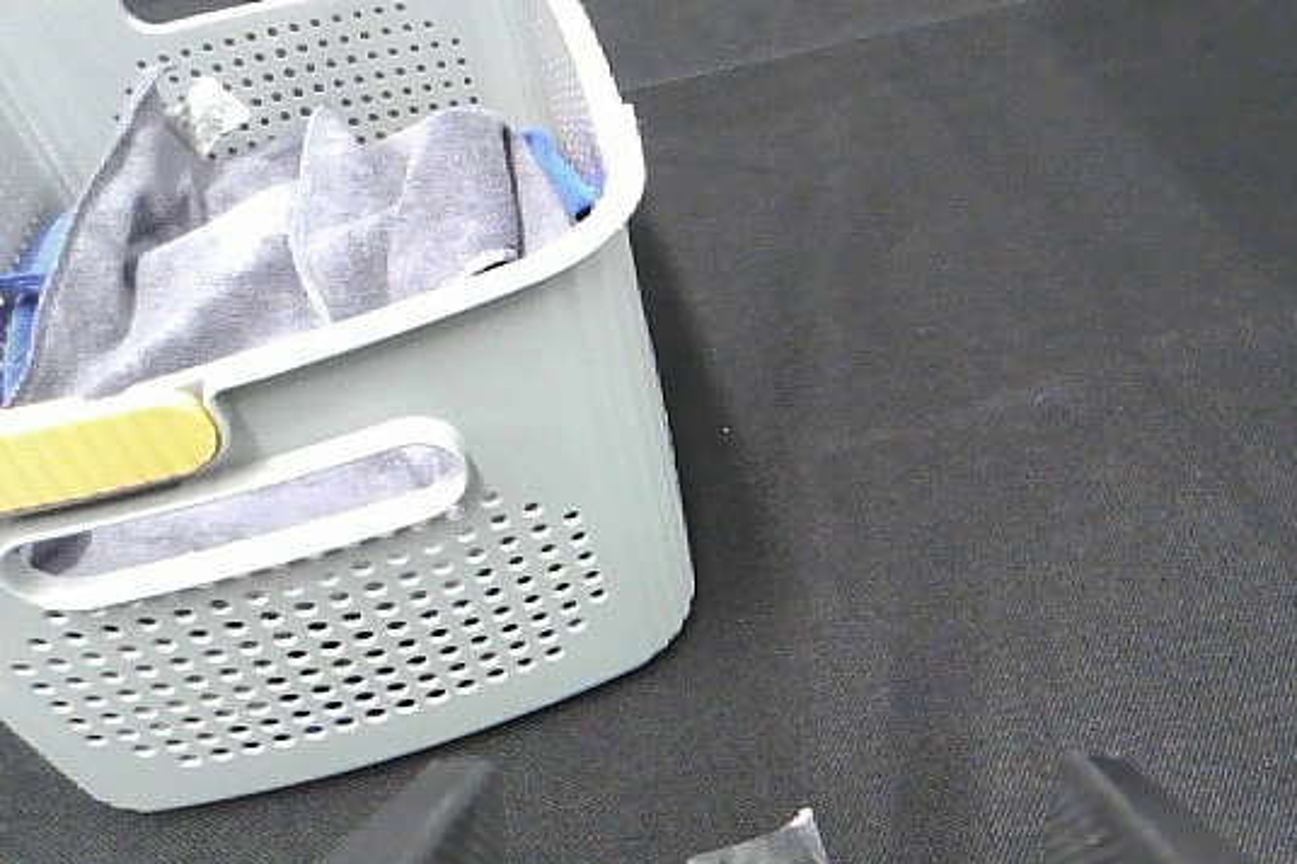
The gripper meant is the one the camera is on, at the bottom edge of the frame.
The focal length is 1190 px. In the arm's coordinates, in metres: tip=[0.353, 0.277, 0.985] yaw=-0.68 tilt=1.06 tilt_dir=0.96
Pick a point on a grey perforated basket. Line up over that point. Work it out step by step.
Grey perforated basket: at (366, 630)
Going straight down, the gripper lands: below the image
Gap right in the image ~ -0.142 m
Gap up in the image ~ 0.160 m
Image right, in the arm's axes = (cos(yaw), sin(yaw)) = (cos(-0.68), sin(-0.68)) = (0.778, -0.629)
Image up, in the arm's axes = (-sin(yaw), cos(yaw)) = (0.629, 0.778)
Move = gap right * image right + gap up * image up = -0.142 * (0.778, -0.629) + 0.160 * (0.629, 0.778) = (-0.010, 0.214) m
Target = tip + move = (0.353, 0.277) + (-0.010, 0.214) = (0.343, 0.491) m
Length of the move = sqrt((-0.010)**2 + 0.214**2) = 0.214 m
Lined up before the move (within 0.02 m)? 0.214 >= 0.02, so no
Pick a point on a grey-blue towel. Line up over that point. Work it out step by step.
Grey-blue towel: at (269, 243)
Going straight down, the gripper lands: below the image
Gap right in the image ~ -0.214 m
Gap up in the image ~ 0.338 m
Image right, in the arm's axes = (cos(yaw), sin(yaw)) = (cos(-0.68), sin(-0.68)) = (0.778, -0.629)
Image up, in the arm's axes = (-sin(yaw), cos(yaw)) = (0.629, 0.778)
Move = gap right * image right + gap up * image up = -0.214 * (0.778, -0.629) + 0.338 * (0.629, 0.778) = (0.046, 0.398) m
Target = tip + move = (0.353, 0.277) + (0.046, 0.398) = (0.399, 0.675) m
Length of the move = sqrt(0.046**2 + 0.398**2) = 0.401 m
Lined up before the move (within 0.02 m)? 0.401 >= 0.02, so no
